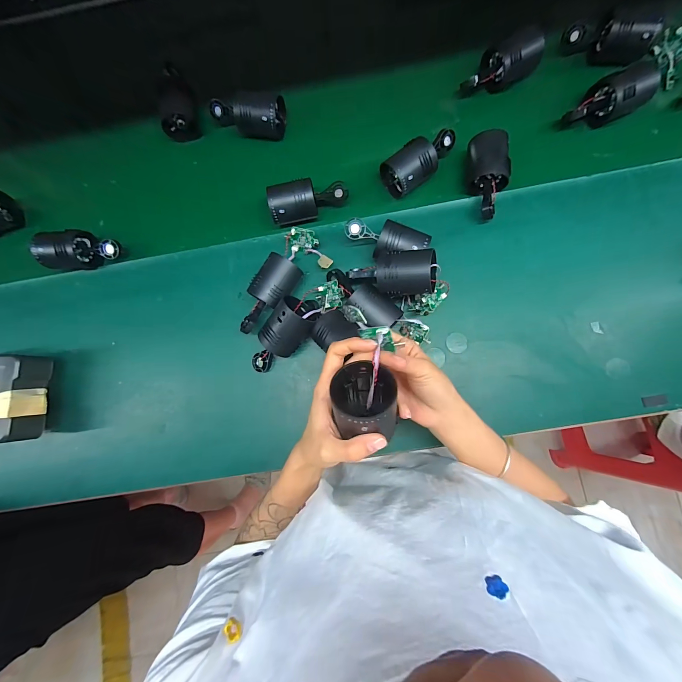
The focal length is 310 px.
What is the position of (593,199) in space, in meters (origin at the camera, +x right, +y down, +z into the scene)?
(0.375, -0.210, 0.455)

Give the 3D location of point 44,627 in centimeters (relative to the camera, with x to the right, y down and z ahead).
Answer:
(-46.9, 45.3, 48.5)

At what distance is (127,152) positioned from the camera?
2.854 feet

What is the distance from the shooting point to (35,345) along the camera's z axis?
0.504m

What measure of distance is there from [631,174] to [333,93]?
79.9 centimetres

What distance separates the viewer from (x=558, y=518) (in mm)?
234

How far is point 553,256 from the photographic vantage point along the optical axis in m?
0.441

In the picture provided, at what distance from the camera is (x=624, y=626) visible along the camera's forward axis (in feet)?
0.567

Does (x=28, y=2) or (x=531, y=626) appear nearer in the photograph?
(x=531, y=626)

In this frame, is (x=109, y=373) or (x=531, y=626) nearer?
(x=531, y=626)

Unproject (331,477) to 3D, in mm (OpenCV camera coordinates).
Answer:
(-13, 180, 404)

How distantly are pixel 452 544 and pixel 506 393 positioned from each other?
25.4cm

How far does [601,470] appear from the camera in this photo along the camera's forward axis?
914mm

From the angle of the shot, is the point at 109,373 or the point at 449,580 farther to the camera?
the point at 109,373

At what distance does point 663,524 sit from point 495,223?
138.7cm

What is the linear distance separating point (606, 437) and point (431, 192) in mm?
1232

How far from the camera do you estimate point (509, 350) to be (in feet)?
1.417

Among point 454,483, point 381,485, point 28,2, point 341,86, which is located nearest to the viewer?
point 454,483

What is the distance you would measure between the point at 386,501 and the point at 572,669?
15.3 centimetres

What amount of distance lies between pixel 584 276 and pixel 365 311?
0.322 m

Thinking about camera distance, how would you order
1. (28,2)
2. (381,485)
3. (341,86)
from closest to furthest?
1. (381,485)
2. (28,2)
3. (341,86)

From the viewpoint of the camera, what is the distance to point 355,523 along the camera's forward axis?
25.6cm

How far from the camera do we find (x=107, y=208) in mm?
952
